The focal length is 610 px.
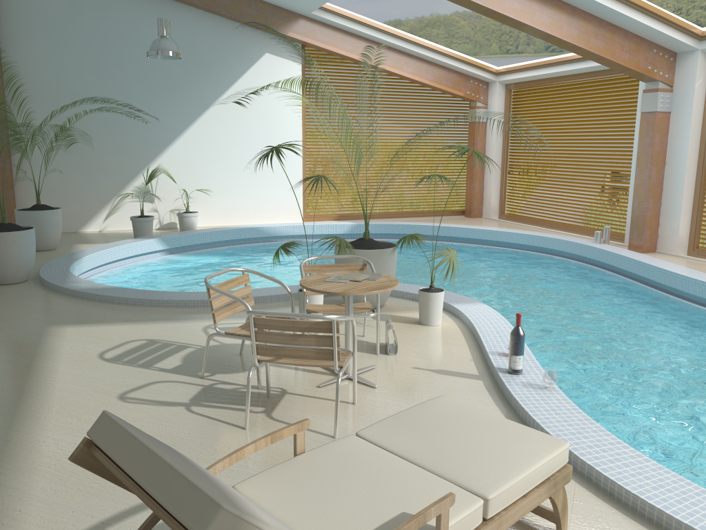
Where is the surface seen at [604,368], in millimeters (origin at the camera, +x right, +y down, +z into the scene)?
(2230, 912, 5410)

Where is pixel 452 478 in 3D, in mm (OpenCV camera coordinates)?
(377, 808, 2314)

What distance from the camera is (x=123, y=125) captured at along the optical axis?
37.6 ft

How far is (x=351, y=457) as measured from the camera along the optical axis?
2448mm

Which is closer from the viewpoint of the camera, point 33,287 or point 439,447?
point 439,447

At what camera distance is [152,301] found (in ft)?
20.8

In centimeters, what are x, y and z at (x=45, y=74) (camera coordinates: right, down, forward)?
(-546, -338, 1084)

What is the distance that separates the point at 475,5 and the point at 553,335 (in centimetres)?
446

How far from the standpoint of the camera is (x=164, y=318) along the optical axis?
5930 mm

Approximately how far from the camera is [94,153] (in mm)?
11371

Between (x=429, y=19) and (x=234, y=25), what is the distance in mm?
8864

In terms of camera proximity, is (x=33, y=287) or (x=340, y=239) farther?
(x=33, y=287)

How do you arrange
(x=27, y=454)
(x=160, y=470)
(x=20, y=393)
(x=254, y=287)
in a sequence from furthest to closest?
(x=254, y=287) → (x=20, y=393) → (x=27, y=454) → (x=160, y=470)

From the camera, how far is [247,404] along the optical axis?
363 centimetres

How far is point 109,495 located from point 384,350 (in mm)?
2567

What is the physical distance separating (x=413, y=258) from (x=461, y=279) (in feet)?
5.69

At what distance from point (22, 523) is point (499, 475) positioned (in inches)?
82.6

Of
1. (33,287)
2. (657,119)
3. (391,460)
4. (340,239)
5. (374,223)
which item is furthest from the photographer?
(374,223)

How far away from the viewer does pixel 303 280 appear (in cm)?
433

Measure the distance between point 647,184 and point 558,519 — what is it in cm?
821

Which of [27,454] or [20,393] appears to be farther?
[20,393]

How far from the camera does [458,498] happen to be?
217 cm

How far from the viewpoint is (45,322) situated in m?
5.76
